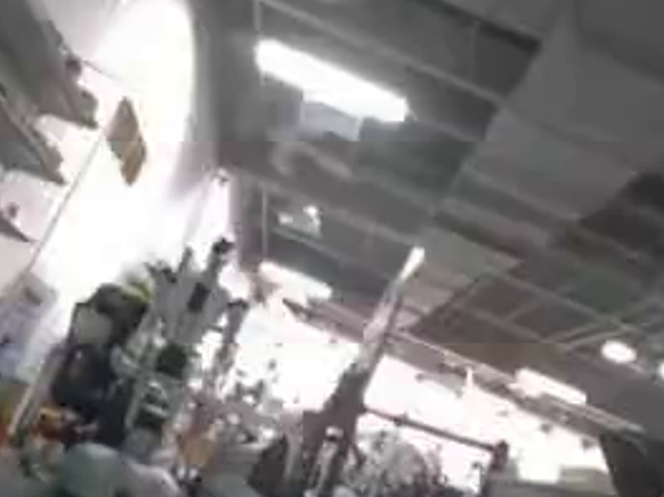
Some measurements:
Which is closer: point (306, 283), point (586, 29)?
Point (586, 29)
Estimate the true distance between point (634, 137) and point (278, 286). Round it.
17 feet
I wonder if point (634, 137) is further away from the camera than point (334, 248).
No
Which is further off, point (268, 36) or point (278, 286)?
Point (278, 286)
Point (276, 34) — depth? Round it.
21 feet
